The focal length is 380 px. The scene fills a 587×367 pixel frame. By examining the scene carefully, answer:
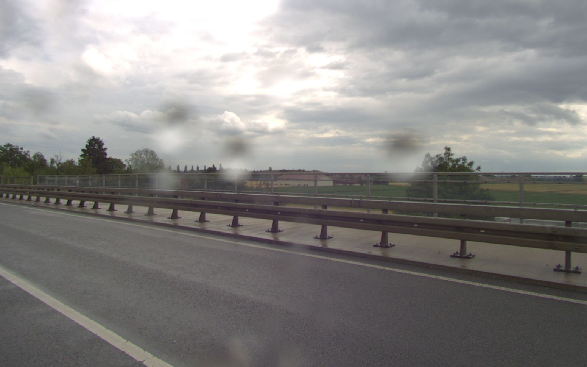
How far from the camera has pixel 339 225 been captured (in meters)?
7.35

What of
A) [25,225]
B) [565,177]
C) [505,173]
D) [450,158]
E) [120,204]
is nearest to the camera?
[565,177]

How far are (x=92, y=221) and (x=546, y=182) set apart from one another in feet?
39.0

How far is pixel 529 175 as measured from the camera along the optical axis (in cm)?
854

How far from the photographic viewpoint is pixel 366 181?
10829 millimetres

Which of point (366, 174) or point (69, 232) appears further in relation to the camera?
point (366, 174)

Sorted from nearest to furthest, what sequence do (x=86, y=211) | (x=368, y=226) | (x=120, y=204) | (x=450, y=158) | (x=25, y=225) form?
(x=368, y=226) < (x=25, y=225) < (x=120, y=204) < (x=86, y=211) < (x=450, y=158)

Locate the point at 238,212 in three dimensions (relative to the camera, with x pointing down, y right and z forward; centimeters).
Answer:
(66, -133, 900)

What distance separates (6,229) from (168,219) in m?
4.33

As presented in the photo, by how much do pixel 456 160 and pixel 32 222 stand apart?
117 ft

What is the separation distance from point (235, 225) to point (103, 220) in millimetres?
5046

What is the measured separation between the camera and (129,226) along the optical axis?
10.1m

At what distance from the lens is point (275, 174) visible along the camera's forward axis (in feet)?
42.0

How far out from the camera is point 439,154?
3781cm

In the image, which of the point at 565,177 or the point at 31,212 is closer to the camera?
the point at 565,177

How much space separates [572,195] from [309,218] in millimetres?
5341

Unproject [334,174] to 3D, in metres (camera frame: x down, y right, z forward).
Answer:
(-0.25, 1.22, 11.48)

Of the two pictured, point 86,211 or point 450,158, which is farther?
point 450,158

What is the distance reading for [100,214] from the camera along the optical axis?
42.4ft

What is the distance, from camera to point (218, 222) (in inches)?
412

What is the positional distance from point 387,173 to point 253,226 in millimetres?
3868

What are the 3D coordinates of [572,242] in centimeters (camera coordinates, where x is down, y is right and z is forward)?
(74, 363, 525)

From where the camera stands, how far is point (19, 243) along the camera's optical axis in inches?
309
